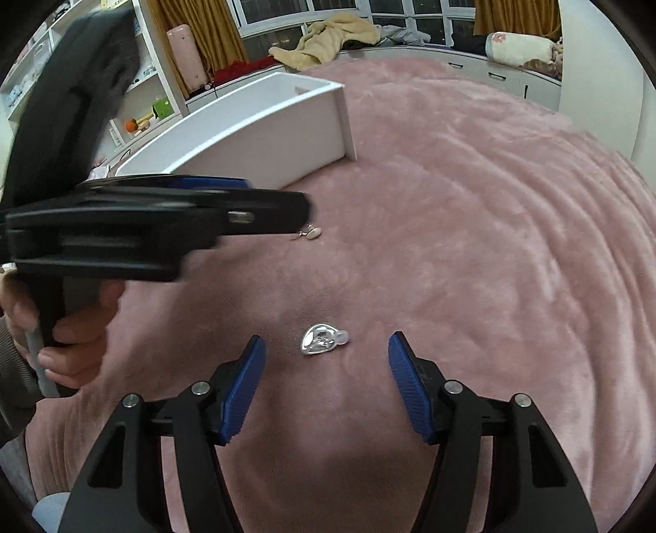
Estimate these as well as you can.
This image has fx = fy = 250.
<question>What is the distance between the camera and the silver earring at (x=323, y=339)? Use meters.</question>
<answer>About 0.151 meters.</answer>
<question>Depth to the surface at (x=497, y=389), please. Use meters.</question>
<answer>About 0.103 meters.</answer>
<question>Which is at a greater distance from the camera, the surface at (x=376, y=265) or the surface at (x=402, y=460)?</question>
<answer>The surface at (x=376, y=265).</answer>
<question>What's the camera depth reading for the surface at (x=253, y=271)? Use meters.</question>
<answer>About 0.204 meters.</answer>
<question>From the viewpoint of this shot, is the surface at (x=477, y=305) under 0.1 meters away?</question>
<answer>No.</answer>
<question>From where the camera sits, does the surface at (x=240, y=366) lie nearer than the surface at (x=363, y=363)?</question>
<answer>Yes.</answer>
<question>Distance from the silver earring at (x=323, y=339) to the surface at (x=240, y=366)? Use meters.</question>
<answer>About 0.069 meters.</answer>
